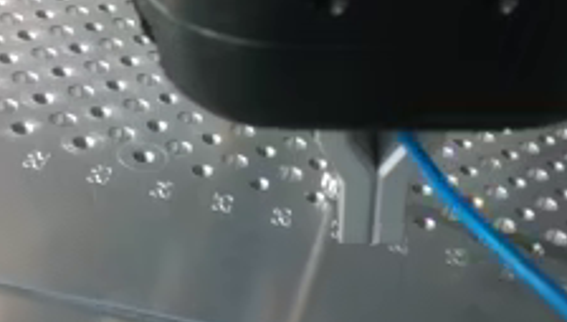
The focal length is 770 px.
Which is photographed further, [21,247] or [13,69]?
[13,69]

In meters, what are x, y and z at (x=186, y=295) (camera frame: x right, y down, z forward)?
(-0.027, 0.037, 0.214)

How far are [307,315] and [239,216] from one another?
4.4 centimetres

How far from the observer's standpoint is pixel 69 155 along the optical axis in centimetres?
25.4

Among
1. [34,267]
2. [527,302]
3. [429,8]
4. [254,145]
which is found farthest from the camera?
[254,145]

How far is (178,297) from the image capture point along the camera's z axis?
21.3 cm

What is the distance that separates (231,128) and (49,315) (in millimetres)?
111

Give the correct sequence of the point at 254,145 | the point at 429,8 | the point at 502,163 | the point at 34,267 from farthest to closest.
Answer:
the point at 502,163
the point at 254,145
the point at 34,267
the point at 429,8

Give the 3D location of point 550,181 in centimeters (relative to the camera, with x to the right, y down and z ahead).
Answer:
(10.8, 0.8, 30.7)

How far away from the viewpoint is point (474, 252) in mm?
258

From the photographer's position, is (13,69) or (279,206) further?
(13,69)

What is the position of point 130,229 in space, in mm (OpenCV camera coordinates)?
(-46, 20, 231)

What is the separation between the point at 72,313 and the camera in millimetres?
201

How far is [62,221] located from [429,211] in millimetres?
124

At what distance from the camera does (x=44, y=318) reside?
198 mm

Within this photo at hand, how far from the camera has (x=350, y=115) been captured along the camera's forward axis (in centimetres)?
9.1

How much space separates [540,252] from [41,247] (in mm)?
166

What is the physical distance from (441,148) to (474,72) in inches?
8.94

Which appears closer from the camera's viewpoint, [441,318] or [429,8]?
[429,8]

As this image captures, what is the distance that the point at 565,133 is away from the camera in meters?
0.344

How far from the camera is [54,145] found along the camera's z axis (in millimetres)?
256

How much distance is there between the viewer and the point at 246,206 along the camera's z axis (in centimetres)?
25.2

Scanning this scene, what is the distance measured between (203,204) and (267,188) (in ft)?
0.082
